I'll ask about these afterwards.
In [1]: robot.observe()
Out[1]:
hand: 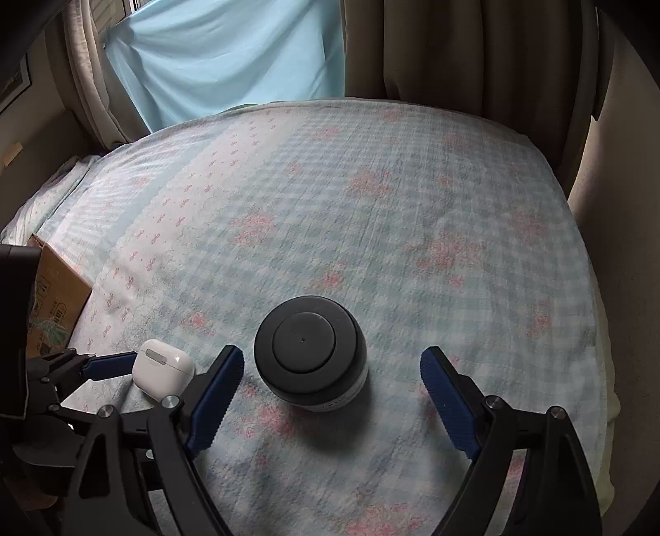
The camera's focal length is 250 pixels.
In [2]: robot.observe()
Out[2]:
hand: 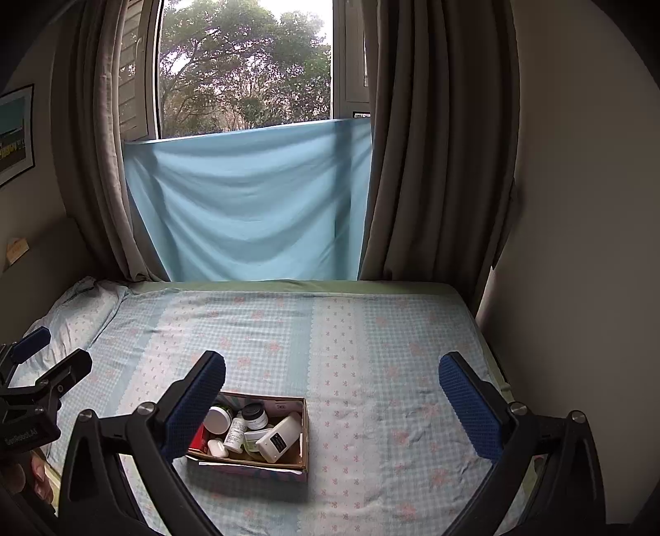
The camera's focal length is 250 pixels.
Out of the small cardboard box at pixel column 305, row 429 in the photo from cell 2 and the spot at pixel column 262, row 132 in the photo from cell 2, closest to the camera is the small cardboard box at pixel column 305, row 429 in the photo from cell 2.
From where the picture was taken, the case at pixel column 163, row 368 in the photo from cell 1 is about 14.5 cm away.
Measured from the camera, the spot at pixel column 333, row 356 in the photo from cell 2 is 74.6 cm away.
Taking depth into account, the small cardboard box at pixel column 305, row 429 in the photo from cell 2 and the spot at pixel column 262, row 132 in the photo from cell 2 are 103.9 cm apart.
